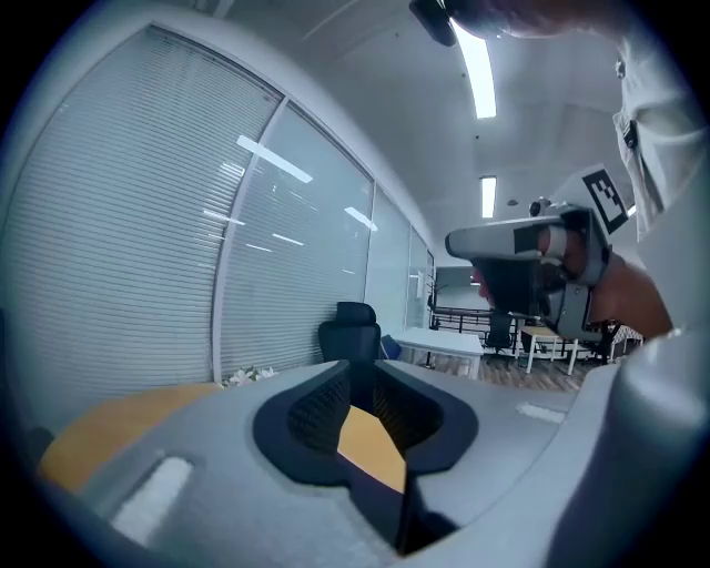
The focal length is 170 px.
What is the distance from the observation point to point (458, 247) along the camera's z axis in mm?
136

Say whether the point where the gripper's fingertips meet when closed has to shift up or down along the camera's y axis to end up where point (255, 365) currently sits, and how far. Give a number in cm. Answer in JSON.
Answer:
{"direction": "down", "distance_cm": 38.9}

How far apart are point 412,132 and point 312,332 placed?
2.820 m

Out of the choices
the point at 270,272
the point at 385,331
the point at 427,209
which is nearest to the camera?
the point at 270,272

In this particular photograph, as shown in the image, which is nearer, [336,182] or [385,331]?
[336,182]

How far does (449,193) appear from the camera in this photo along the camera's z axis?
295.6 cm

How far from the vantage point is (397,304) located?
6.893 ft

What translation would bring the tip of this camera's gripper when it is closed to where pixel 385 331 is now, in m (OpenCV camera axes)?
(0.303, 0.518, 1.729)

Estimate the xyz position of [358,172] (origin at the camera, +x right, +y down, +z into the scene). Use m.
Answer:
(0.007, -1.017, 1.402)

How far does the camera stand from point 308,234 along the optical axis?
998 mm

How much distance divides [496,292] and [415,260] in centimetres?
270.2

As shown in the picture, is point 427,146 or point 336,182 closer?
point 336,182

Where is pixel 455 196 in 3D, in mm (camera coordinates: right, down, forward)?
(2052, -1780, 3022)

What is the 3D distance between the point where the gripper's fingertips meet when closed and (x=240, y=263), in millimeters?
807

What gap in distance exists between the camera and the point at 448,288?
14.895 ft

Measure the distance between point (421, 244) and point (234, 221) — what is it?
2.938 metres

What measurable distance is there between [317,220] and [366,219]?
0.606 metres

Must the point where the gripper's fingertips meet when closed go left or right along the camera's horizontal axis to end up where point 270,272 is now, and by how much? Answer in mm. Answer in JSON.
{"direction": "left", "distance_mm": 465}

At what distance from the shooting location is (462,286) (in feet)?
14.275

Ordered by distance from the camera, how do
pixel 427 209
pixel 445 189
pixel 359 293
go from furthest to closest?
pixel 427 209, pixel 445 189, pixel 359 293

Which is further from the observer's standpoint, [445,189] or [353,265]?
[445,189]

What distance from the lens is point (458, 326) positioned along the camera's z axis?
153.11 inches

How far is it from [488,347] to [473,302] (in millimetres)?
1552

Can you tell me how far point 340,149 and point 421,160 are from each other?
1.897 meters

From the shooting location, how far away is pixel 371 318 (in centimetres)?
126.0

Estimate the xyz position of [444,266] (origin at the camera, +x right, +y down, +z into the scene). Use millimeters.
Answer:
(2254, -372, 4083)

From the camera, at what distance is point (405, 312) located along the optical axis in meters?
2.342
